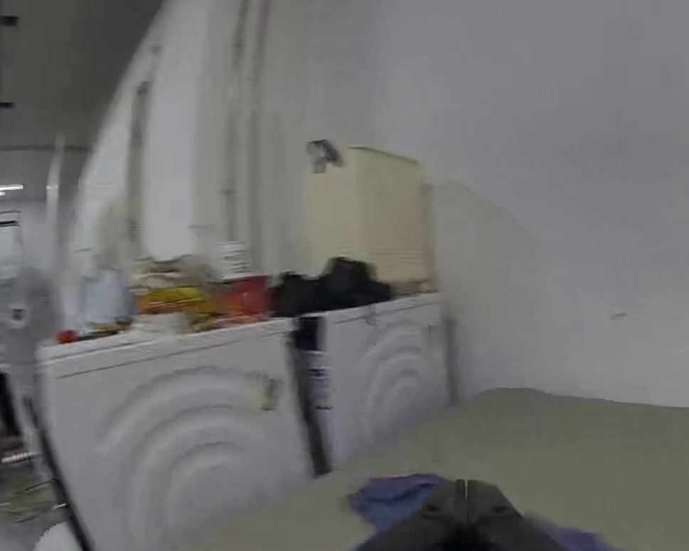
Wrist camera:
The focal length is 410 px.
1. Check which of point 312,239 and point 572,416 is farther from the camera.
Point 312,239.
2. Find the distance between point 508,224 and the camera. Give it in metres.
About 1.31 m.
3. Is point 471,44 nearer to the camera than point 180,88, or the other way round?
Point 471,44.
4. Which one is more in the foreground, point 207,487 or point 315,134?
Point 207,487.
5. Report the point-to-point distance between point 471,44 and point 207,487. Give it in metres.
About 1.67 m.
